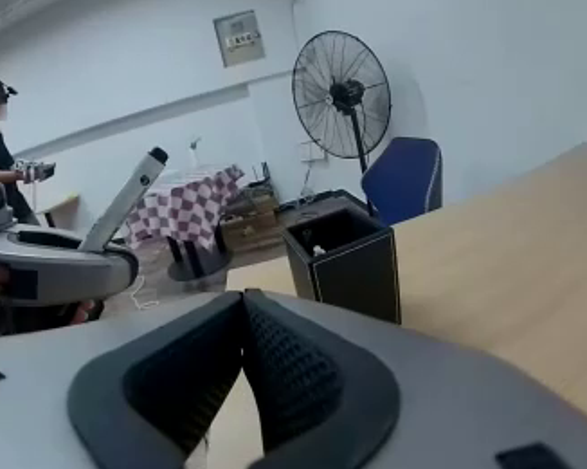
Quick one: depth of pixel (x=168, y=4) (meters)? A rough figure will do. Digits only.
1.9

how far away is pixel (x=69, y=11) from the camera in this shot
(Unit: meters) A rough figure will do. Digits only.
1.7

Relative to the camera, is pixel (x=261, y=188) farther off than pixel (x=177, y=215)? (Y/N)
Y

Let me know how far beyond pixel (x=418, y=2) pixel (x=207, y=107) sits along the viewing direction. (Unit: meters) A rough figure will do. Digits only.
1.6

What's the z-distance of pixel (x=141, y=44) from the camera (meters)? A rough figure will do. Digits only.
2.0

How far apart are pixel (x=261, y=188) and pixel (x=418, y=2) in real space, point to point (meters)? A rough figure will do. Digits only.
2.1

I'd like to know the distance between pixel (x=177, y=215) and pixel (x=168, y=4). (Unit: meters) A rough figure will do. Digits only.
2.3

